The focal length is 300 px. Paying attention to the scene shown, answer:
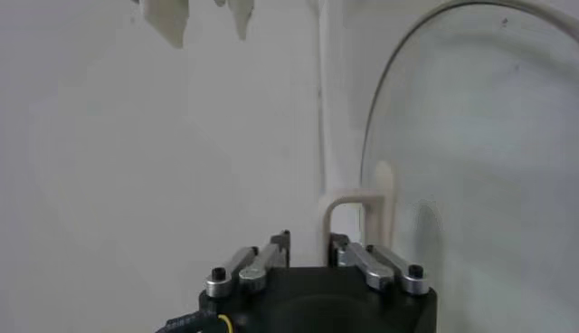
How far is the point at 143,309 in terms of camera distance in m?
0.58

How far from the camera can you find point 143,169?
543 mm

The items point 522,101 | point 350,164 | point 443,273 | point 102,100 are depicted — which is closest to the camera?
point 522,101

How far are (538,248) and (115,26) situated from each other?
62.2 centimetres

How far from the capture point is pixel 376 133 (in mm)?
293

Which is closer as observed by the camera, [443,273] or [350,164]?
[443,273]

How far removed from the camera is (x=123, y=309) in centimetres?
57.7

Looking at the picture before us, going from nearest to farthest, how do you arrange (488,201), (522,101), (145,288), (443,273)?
(522,101) < (488,201) < (443,273) < (145,288)

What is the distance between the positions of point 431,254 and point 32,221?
0.67m

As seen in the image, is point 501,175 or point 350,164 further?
point 350,164

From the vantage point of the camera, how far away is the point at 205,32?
518mm

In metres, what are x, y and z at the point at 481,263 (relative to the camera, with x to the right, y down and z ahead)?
(0.103, 0.051, 0.161)

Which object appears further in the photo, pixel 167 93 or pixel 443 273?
pixel 167 93

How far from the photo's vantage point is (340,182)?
0.45m

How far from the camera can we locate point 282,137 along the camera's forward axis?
0.56 m

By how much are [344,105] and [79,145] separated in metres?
0.47

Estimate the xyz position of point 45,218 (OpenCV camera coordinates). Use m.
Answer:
(-0.454, 0.090, 0.541)

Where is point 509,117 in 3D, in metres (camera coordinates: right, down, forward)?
(0.101, -0.024, 0.137)

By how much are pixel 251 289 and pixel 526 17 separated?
0.18m

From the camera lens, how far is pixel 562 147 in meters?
0.11

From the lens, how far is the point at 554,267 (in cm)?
12.0

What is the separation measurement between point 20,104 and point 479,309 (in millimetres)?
700

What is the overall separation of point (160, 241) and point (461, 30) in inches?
22.46
